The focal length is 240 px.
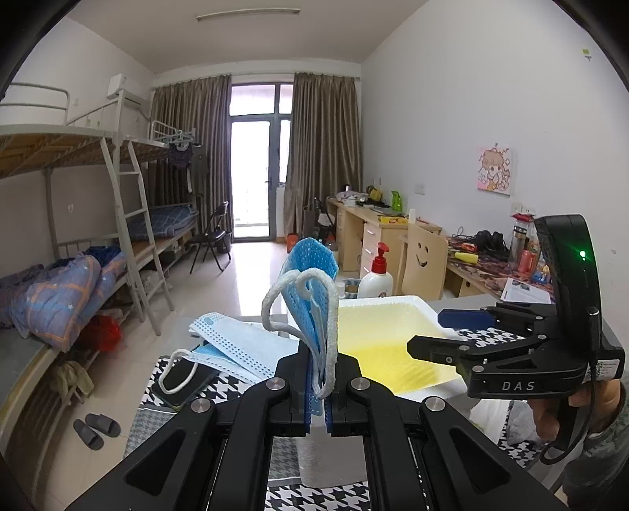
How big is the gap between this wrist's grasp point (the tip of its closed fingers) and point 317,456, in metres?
0.113

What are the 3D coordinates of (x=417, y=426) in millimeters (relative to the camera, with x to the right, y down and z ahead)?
(32, 49, 62)

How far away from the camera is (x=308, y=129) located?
3.112m

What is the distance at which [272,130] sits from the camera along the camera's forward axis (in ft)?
10.489

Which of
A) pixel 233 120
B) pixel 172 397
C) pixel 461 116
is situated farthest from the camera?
pixel 233 120

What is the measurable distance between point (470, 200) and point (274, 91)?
3.275 m

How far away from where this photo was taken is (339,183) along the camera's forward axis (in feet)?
11.475

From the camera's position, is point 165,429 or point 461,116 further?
point 461,116

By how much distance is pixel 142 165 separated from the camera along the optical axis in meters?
2.687

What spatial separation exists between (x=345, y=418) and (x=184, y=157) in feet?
9.621

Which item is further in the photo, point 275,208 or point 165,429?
point 275,208

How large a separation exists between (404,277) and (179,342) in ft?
3.973

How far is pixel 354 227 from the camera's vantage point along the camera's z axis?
2.504 meters

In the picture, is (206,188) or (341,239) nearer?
(341,239)

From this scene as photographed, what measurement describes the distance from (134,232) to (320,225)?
236.5cm

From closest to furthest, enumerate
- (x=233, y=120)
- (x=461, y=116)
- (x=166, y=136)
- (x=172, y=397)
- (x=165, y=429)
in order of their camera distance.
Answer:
1. (x=165, y=429)
2. (x=172, y=397)
3. (x=461, y=116)
4. (x=166, y=136)
5. (x=233, y=120)

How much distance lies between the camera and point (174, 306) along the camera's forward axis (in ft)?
6.177

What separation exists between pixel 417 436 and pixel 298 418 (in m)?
0.040

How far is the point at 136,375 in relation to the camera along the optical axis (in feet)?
3.556

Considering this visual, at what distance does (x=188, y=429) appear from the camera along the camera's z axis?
0.054 m

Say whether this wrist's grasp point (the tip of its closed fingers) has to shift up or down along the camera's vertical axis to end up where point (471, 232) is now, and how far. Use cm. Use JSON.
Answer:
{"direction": "up", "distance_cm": 32.6}

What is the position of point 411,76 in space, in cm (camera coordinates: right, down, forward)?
(97.9, -204.2, 172.6)

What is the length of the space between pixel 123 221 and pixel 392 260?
6.344ft

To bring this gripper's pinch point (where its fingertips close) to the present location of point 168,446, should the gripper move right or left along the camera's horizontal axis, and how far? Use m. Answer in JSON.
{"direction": "left", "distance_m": 0.043}

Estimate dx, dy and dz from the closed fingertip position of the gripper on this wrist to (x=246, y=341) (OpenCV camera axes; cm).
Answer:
(-4.3, 0.7, 1.1)

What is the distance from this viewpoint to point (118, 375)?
1041 mm

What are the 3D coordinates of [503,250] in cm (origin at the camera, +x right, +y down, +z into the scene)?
(106.0, -13.5, 106.6)
